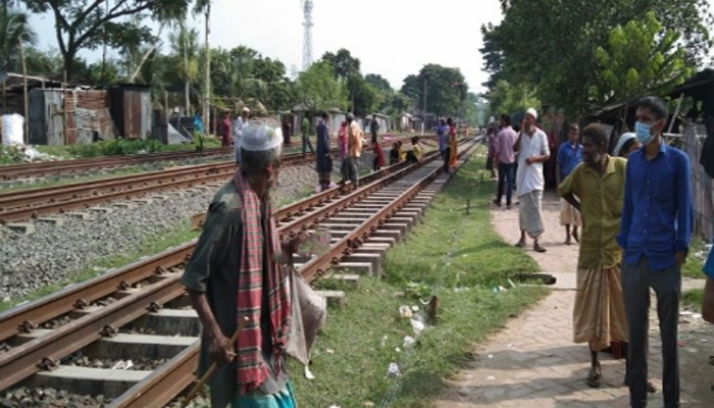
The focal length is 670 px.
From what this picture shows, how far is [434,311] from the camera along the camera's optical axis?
641 centimetres

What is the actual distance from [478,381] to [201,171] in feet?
47.0

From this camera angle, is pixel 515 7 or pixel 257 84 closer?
pixel 515 7

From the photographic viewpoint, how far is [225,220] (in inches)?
109

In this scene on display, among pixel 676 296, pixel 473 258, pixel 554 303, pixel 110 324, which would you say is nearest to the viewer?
pixel 676 296

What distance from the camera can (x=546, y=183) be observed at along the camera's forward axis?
18.8 meters

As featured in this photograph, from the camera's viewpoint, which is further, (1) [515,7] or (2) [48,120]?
(2) [48,120]

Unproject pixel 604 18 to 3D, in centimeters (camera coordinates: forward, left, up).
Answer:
(2141, -793, 593)

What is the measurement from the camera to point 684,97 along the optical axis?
15383 mm

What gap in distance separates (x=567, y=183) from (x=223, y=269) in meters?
3.39

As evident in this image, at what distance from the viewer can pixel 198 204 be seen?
43.5 ft

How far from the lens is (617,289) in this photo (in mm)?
5012

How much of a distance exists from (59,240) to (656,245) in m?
7.91

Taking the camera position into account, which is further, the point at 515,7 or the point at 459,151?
the point at 459,151

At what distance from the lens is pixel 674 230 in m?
4.22

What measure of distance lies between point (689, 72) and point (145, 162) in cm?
1611

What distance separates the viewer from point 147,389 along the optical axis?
4.06 meters

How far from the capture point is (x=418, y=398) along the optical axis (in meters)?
4.66

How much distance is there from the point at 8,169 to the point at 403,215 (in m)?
11.1

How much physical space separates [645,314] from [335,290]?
3.44 metres

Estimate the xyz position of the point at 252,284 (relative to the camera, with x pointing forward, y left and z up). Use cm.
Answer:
(283, 44, -34)

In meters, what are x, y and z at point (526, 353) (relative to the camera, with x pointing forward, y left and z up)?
(5.72, -1.45, -1.28)

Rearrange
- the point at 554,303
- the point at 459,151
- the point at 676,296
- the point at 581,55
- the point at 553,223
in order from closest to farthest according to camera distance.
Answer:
the point at 676,296 → the point at 554,303 → the point at 553,223 → the point at 581,55 → the point at 459,151
